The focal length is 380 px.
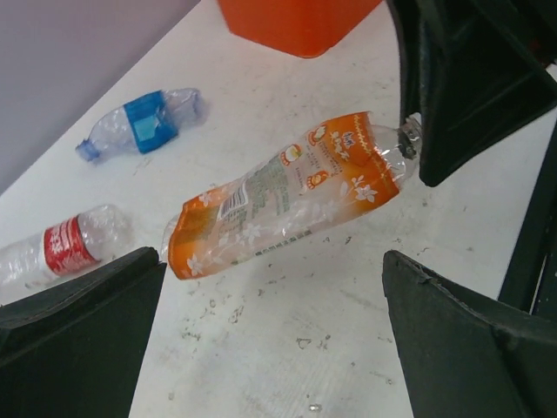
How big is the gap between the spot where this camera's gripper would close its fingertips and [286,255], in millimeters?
283

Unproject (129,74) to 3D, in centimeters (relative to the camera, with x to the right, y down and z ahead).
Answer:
(-28.3, -25.5, 71.7)

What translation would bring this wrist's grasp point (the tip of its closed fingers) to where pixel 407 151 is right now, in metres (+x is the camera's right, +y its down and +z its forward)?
(0.080, -0.053, 0.073)

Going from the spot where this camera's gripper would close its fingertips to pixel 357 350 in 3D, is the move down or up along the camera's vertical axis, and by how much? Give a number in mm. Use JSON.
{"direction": "down", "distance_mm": 117}

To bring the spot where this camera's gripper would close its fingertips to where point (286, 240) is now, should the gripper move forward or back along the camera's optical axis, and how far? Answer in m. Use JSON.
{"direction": "forward", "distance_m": 0.093}

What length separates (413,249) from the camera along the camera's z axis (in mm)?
400

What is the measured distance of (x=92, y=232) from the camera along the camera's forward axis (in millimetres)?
462

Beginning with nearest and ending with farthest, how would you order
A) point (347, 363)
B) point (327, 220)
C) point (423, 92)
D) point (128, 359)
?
point (128, 359)
point (423, 92)
point (327, 220)
point (347, 363)

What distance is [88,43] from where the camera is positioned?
65.9 centimetres

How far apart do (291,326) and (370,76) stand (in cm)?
38.6

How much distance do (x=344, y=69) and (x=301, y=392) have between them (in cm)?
46.2

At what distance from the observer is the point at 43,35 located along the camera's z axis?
1.958ft

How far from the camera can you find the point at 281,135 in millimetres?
538

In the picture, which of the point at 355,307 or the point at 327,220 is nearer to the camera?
the point at 327,220

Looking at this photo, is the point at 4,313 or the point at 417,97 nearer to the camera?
the point at 4,313

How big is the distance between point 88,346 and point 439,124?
191 mm

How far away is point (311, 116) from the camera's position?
1.787ft

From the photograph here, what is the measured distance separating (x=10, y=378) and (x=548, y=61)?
0.237 metres

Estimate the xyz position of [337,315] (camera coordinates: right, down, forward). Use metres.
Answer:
(0.060, 0.108, 0.380)

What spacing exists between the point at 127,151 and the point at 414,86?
482mm

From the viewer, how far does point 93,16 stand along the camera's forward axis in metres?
0.652

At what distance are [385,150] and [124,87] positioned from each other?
0.617 meters

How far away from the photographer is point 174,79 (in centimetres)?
67.4

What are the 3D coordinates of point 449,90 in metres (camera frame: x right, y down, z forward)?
(0.087, -0.061, 0.191)

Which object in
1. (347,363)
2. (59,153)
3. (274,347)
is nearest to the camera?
(347,363)

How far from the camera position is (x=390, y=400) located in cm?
32.8

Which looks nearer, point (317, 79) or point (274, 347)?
point (274, 347)
